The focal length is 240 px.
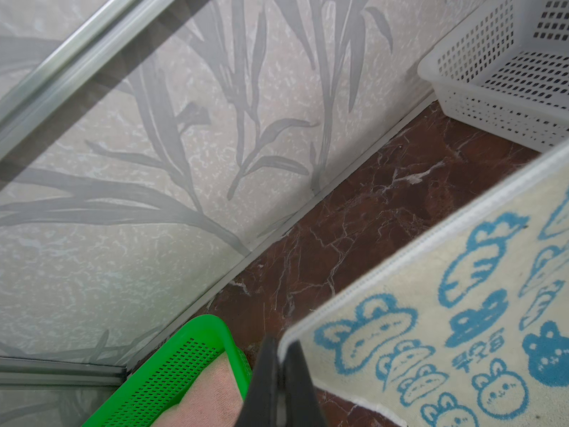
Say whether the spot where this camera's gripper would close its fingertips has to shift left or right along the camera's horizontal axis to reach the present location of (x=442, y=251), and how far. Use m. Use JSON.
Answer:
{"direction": "right", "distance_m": 0.059}

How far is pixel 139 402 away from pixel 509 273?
1.689 feet

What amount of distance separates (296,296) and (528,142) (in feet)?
1.38

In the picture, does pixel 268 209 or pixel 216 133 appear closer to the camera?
pixel 216 133

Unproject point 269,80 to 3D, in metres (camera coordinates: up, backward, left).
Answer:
(0.189, -0.362, 0.023)

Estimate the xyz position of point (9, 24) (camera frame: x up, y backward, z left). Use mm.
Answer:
(165, -223, 257)

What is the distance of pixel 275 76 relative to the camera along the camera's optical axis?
36.3cm

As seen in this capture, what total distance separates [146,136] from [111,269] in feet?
0.76

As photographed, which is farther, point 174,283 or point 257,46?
point 174,283

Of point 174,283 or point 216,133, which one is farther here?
point 174,283

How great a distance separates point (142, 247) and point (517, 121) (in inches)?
23.70

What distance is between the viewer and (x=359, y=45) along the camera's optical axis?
39.8 cm

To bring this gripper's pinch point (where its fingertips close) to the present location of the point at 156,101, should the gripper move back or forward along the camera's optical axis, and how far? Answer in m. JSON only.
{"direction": "forward", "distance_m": 0.215}

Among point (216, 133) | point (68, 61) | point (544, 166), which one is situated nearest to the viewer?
point (544, 166)

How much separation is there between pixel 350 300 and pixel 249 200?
15.60 inches

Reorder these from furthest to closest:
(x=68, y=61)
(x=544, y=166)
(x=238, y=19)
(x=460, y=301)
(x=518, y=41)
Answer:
(x=518, y=41)
(x=238, y=19)
(x=68, y=61)
(x=460, y=301)
(x=544, y=166)

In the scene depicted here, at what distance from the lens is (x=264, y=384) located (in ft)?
0.23

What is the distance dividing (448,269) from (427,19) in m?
0.52

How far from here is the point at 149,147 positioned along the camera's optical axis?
33.5 centimetres

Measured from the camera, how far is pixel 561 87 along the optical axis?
0.38 metres

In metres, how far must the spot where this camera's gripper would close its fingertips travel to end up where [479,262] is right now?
0.09

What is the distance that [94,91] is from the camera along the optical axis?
0.28 metres

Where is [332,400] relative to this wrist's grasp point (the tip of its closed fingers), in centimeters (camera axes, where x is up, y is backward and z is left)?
(-19.0, -23.6, -6.6)

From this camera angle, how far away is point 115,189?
0.34m

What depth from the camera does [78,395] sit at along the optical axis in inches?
18.80

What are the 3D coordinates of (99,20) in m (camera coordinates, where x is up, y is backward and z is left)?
(0.178, -0.235, 0.182)

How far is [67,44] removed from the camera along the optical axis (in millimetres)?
234
